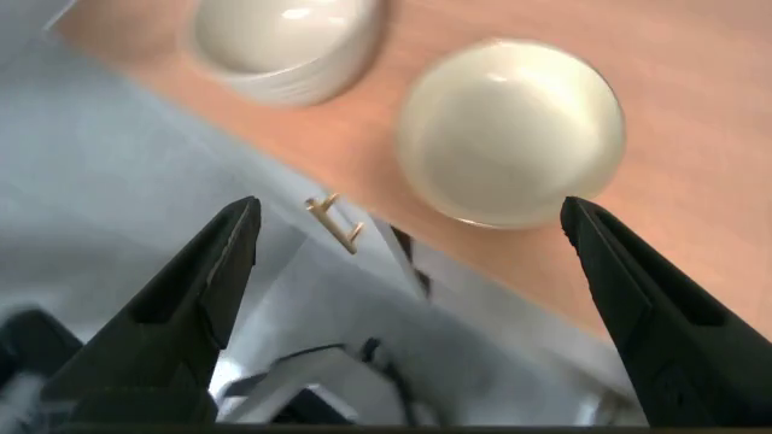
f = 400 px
Can the hand, opened 27 cm, get around the shallow bowl?
Yes
